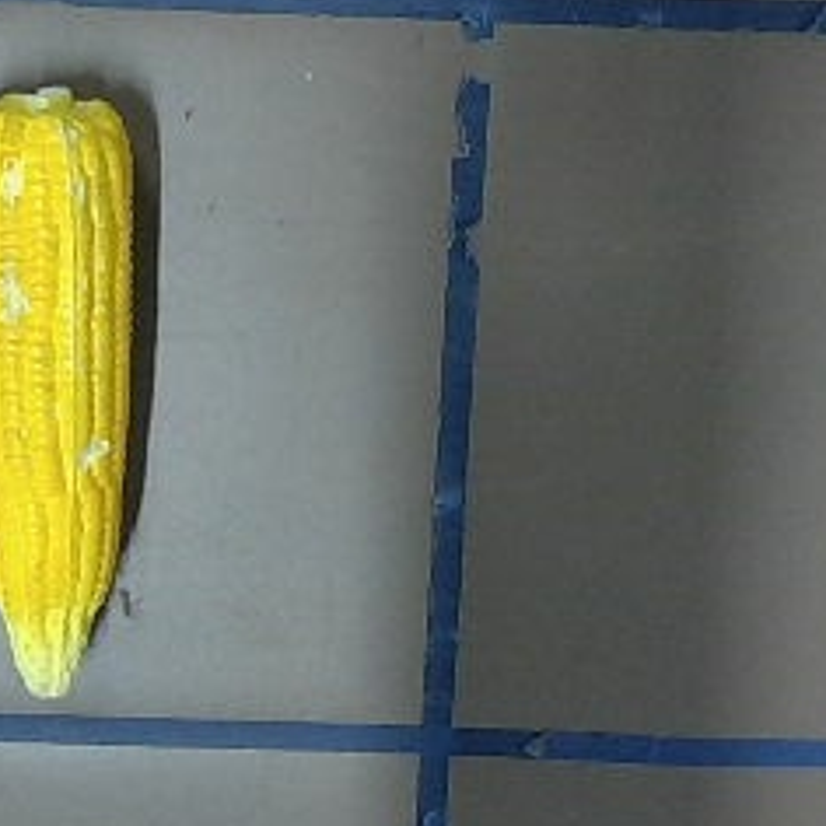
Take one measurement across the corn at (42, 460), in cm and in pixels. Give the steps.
Physical size ≈ 18.2 cm
Edge pixels: (42, 92), (42, 694)
Apparent size = 694 − 92 = 602 px
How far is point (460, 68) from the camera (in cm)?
48.6
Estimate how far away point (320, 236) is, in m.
0.50
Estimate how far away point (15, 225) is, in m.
0.45
